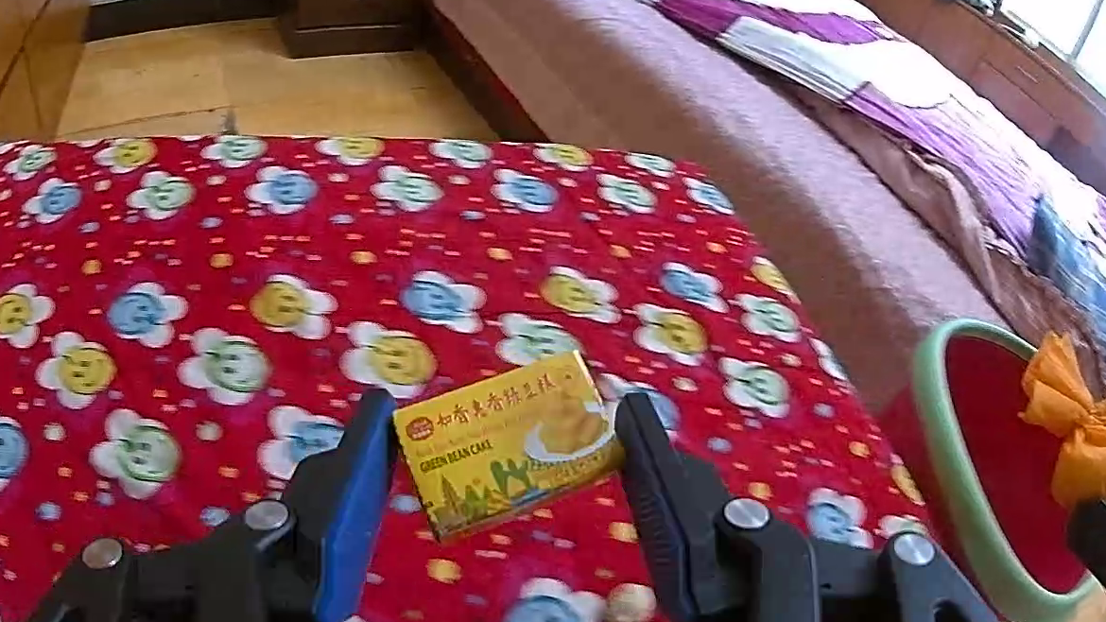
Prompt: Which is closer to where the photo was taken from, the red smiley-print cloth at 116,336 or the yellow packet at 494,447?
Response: the yellow packet

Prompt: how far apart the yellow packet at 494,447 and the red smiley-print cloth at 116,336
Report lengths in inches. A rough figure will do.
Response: around 8 inches

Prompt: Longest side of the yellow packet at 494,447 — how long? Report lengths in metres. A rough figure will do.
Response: around 0.04 metres

